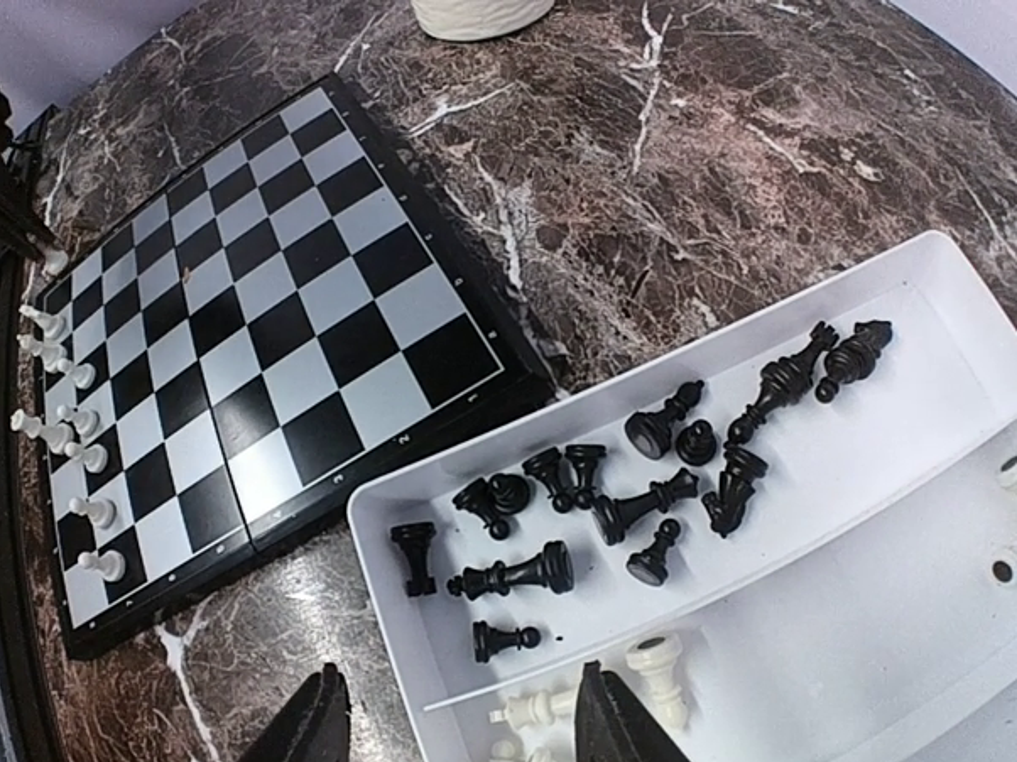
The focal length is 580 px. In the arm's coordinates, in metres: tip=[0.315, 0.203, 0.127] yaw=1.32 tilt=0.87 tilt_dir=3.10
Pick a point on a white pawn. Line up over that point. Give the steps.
White pawn: pixel (654, 658)
Going straight down, the gripper lands at: (539, 666)
Gap right in the image ≈ 0.040 m
Gap up in the image ≈ 0.001 m
Image right, in the arm's axes = (cos(yaw), sin(yaw)) = (cos(1.32), sin(1.32)) = (0.248, 0.969)
Image up, in the arm's axes = (-sin(yaw), cos(yaw)) = (-0.969, 0.248)
Move = gap right × image right + gap up × image up = 0.040 × (0.248, 0.969) + 0.001 × (-0.969, 0.248) = (0.009, 0.039) m
Target = tip + move = (0.315, 0.203) + (0.009, 0.039) = (0.324, 0.242) m
Distance to move = √(0.009² + 0.039²) = 0.040 m
Lined up already (within 0.02 m)? 0.040 ≥ 0.02, so no
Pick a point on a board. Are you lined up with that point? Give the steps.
Board: pixel (291, 330)
Going straight down, the gripper lands at: (539, 666)
Gap right in the image ≈ -0.108 m
Gap up in the image ≈ 0.148 m
Image right, in the arm's axes = (cos(yaw), sin(yaw)) = (cos(1.32), sin(1.32)) = (0.248, 0.969)
Image up, in the arm's axes = (-sin(yaw), cos(yaw)) = (-0.969, 0.248)
Move = gap right × image right + gap up × image up = -0.108 × (0.248, 0.969) + 0.148 × (-0.969, 0.248) = (-0.170, -0.068) m
Target = tip + move = (0.315, 0.203) + (-0.170, -0.068) = (0.145, 0.135) m
Distance to move = √((-0.170)² + (-0.068)²) = 0.183 m
Lined up (within 0.02 m)? 0.183 ≥ 0.02, so no
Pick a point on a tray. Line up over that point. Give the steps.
Tray: pixel (801, 717)
Going straight down, the gripper lands at: (539, 666)
Gap right in the image ≈ 0.095 m
Gap up in the image ≈ -0.029 m
Image right, in the arm's axes = (cos(yaw), sin(yaw)) = (cos(1.32), sin(1.32)) = (0.248, 0.969)
Image up, in the arm's axes = (-sin(yaw), cos(yaw)) = (-0.969, 0.248)
Move = gap right × image right + gap up × image up = 0.095 × (0.248, 0.969) + (-0.029) × (-0.969, 0.248) = (0.052, 0.085) m
Target = tip + move = (0.315, 0.203) + (0.052, 0.085) = (0.367, 0.288) m
Distance to move = √(0.052² + 0.085²) = 0.100 m
Lined up already (within 0.02 m)? 0.100 ≥ 0.02, so no
